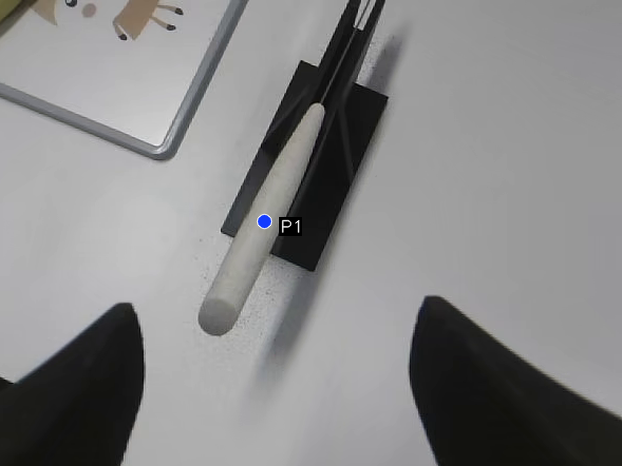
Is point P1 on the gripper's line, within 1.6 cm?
Nope
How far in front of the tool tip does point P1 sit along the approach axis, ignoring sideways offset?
13.1 cm
